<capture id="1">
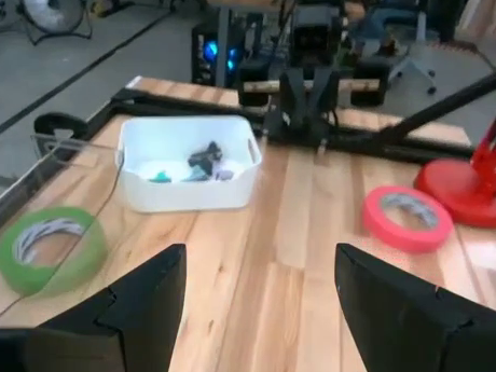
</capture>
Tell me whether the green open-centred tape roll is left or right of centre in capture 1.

left

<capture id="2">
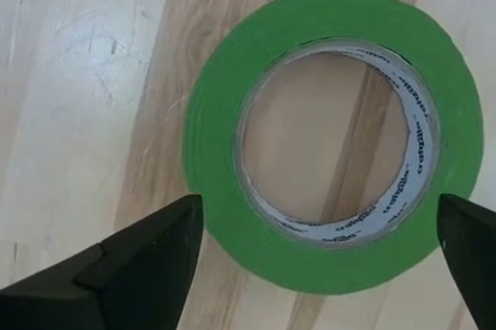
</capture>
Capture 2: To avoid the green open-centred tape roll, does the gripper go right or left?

left

